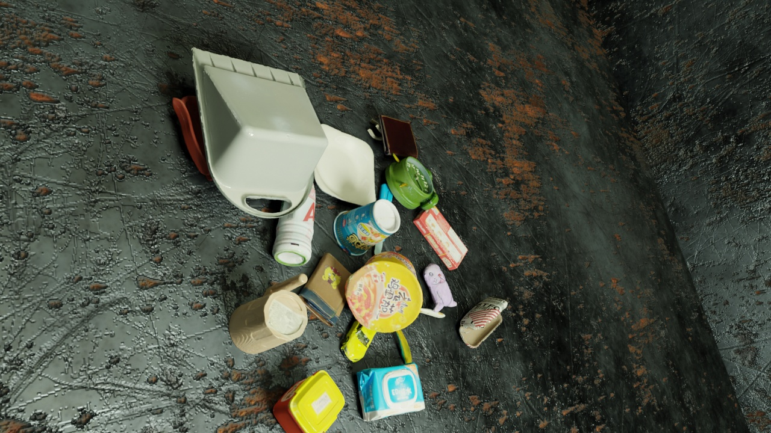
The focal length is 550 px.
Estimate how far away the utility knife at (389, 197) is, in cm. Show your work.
Edge pixels: (386, 184), (380, 252)
Actual size across the line of sight ≈ 14.9 cm
Size in the image = √((386 − 380)² + (252 − 184)²) = 68 px
Distance from the camera = focal length × actual size ÷ size in the image = 550 × 14.9 ÷ 68 = 120.5 cm
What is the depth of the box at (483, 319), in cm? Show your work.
Edge pixels: (463, 341), (505, 300)
Actual size across the line of sight ≈ 13.7 cm
Size in the image = √((505 − 463)² + (341 − 300)²) = 59 px
Distance from the camera = focal length × actual size ÷ size in the image = 550 × 13.7 ÷ 59 = 127.7 cm
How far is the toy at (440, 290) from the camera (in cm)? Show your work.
Edge pixels: (431, 263), (445, 306)
Actual size across the line of sight ≈ 10.1 cm
Size in the image = √((445 − 431)² + (306 − 263)²) = 45 px
Distance from the camera = focal length × actual size ÷ size in the image = 550 × 10.1 ÷ 45 = 123.4 cm
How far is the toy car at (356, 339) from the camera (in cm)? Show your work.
Edge pixels: (365, 327), (347, 359)
Actual size across the line of sight ≈ 6.8 cm
Size in the image = √((365 − 347)² + (359 − 327)²) = 37 px
Distance from the camera = focal length × actual size ÷ size in the image = 550 × 6.8 ÷ 37 = 101.1 cm
